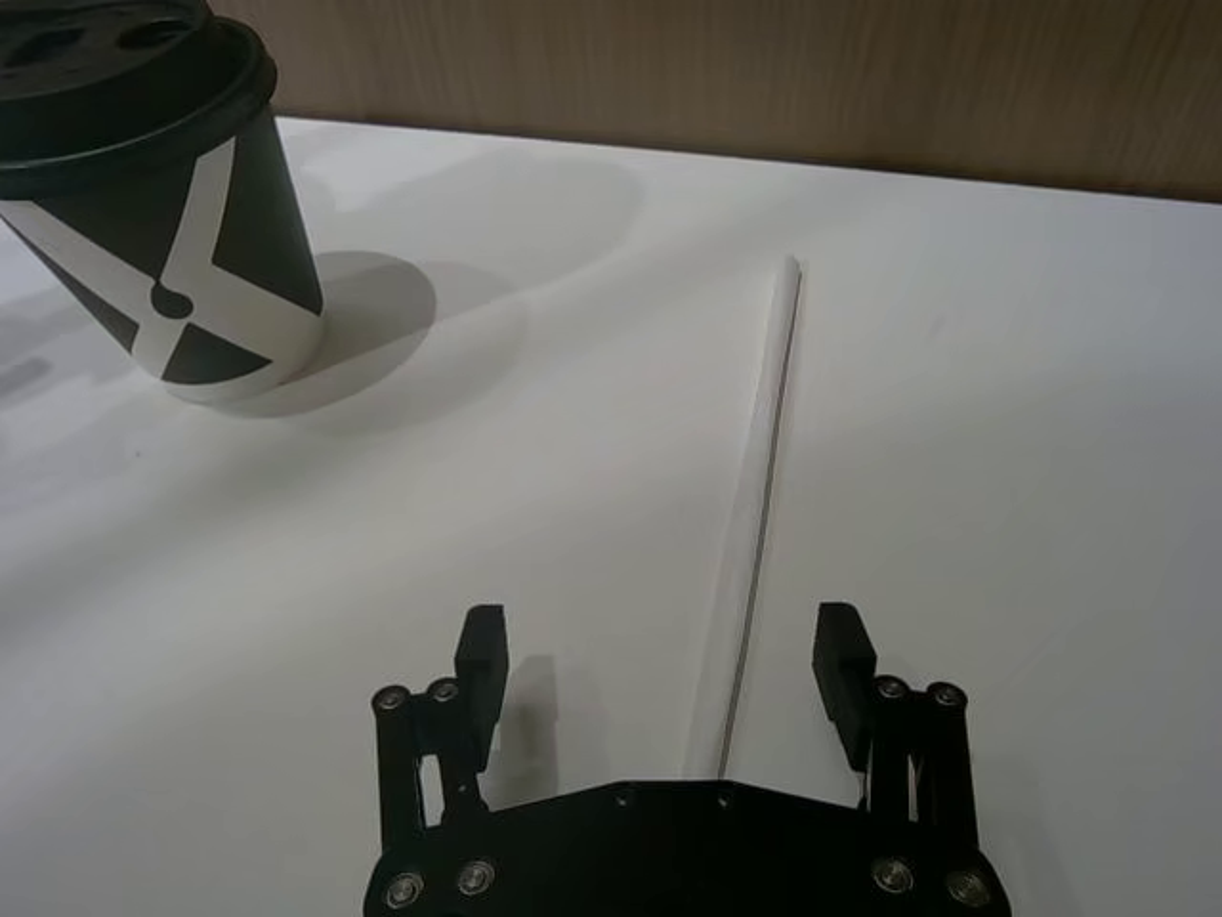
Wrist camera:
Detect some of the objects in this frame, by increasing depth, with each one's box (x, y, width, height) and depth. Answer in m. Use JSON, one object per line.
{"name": "black disposable coffee cup", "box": [0, 0, 323, 401], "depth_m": 0.184}
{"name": "white paper straw", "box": [684, 256, 118, 523], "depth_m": 0.198}

